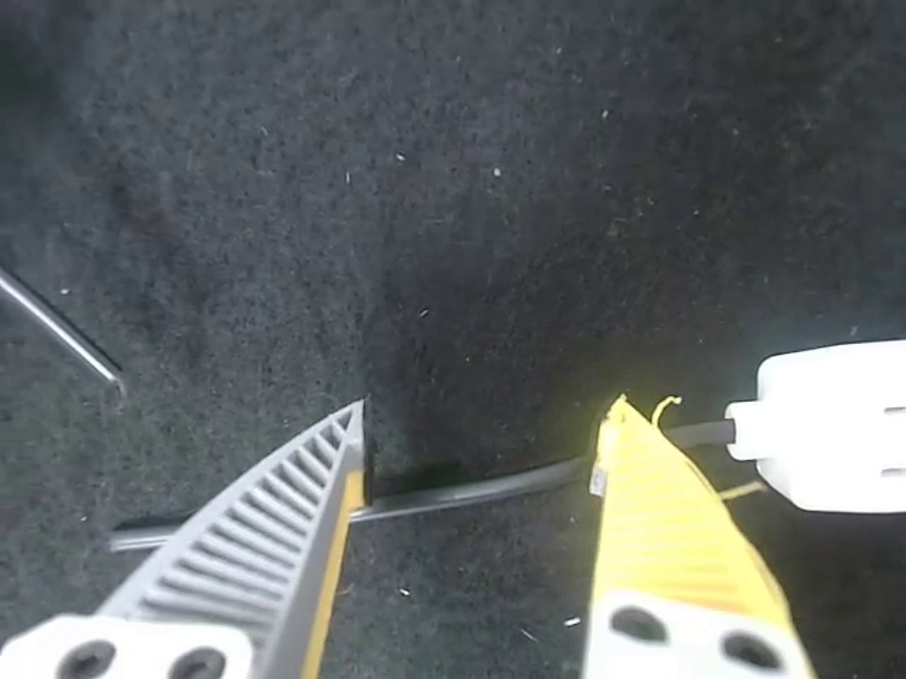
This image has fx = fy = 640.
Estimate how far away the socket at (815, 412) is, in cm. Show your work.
True size: about 3.1 cm
Edges: (815, 350), (815, 511)
Apparent size = 511 - 350 = 161 px
Distance = focal length * true size / apparent size = 640 * 3.1 / 161 = 12.3 cm
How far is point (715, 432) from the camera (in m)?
0.14
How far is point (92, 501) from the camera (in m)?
0.14
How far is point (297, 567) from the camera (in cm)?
7.8
